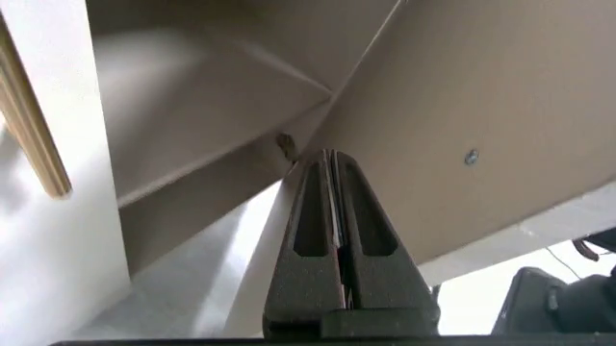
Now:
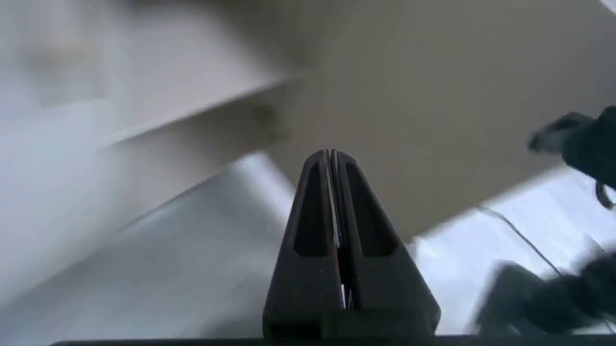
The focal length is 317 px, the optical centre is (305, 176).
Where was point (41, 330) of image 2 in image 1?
out of view
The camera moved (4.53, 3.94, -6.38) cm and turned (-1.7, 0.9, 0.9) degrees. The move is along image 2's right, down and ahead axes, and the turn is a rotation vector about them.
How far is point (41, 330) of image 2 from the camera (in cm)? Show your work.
In image 1: out of view, so can't triangulate
Estimated depth ≈ 54.9 cm
